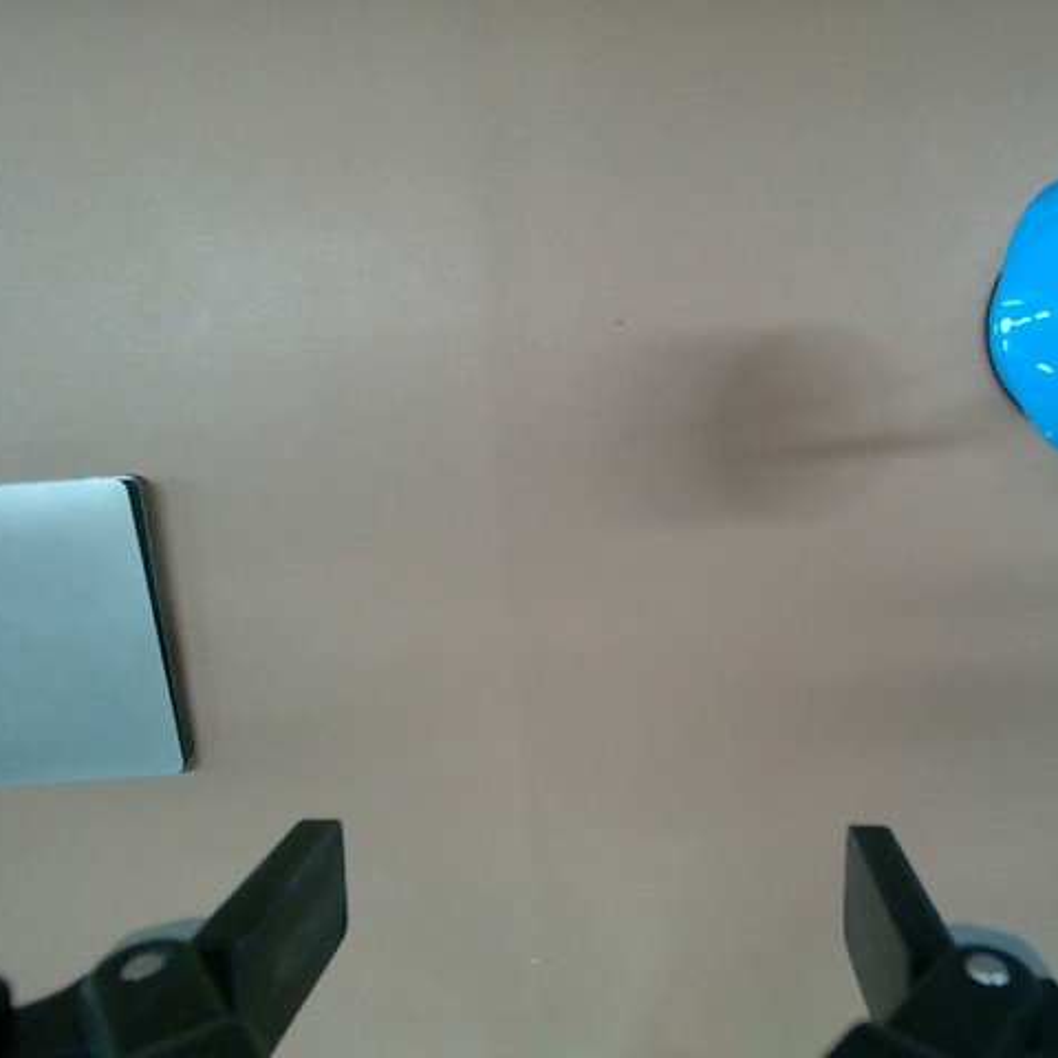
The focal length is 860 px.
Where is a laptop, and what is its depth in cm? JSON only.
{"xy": [60, 644], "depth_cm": 58.2}
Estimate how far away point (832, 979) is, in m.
0.634
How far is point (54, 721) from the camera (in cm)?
59.1
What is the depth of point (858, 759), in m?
0.606
